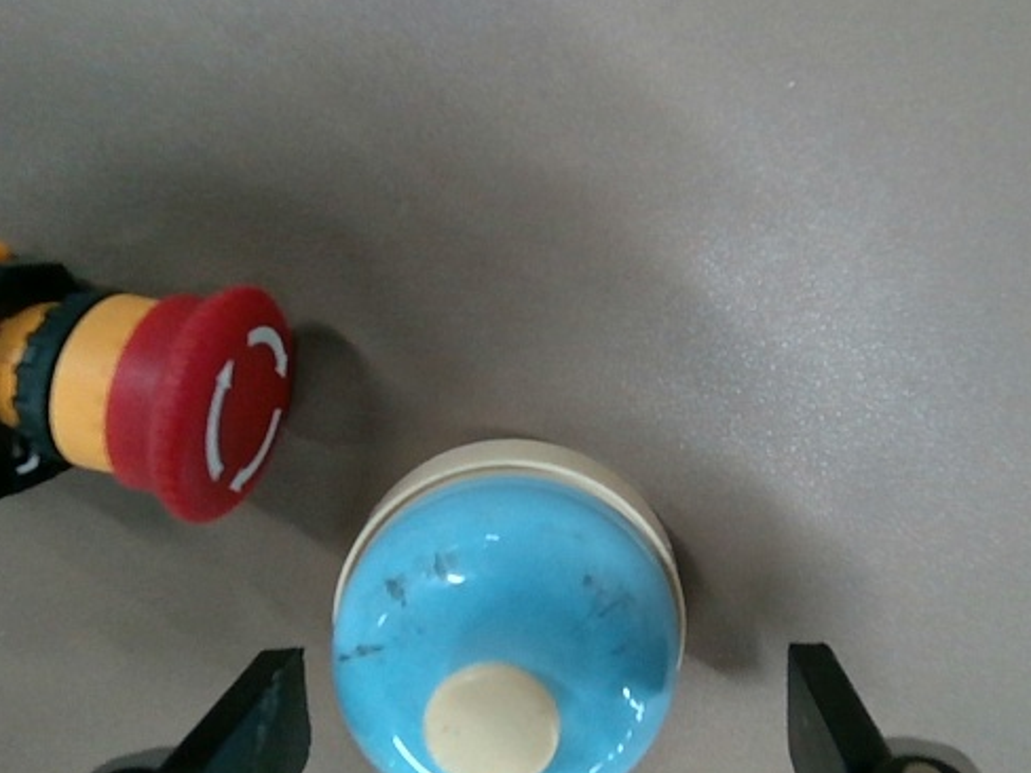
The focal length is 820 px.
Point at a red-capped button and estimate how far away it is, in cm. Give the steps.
Location: (199, 402)
Endpoints: (158, 495), (243, 287)
Apparent span = sqrt((243 - 158)^2 + (495 - 287)^2) = 225 px
Real span ≈ 3.4 cm
Depth = focal length * real span / apparent span = 820 * 3.4 / 225 = 12.4 cm
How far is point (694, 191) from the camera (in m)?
0.149
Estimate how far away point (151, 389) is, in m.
0.119
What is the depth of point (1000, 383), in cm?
15.6
